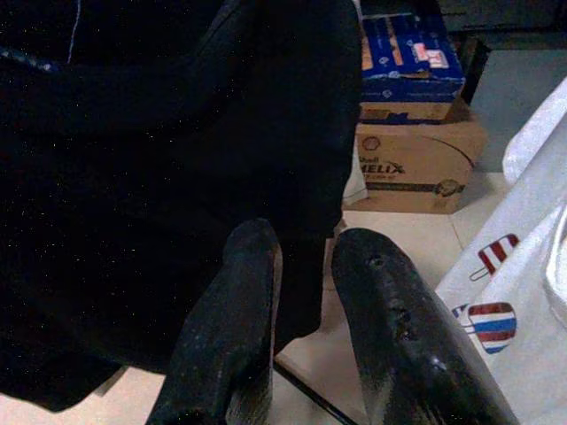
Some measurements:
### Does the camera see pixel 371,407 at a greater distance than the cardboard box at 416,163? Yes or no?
no

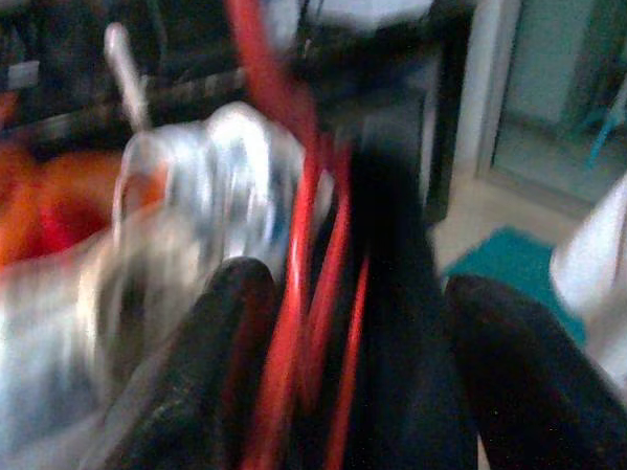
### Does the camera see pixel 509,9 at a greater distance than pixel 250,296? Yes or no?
yes

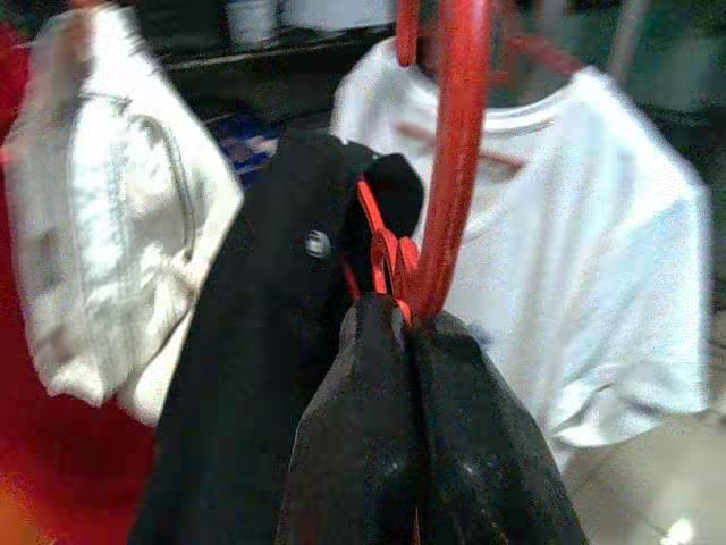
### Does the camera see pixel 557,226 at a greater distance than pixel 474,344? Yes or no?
yes

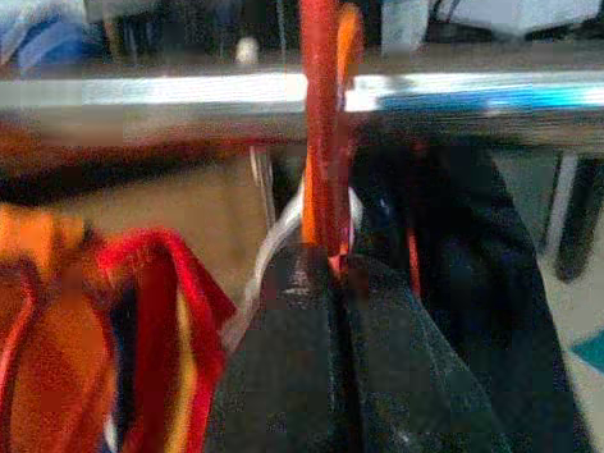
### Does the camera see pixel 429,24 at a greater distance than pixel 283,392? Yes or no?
yes

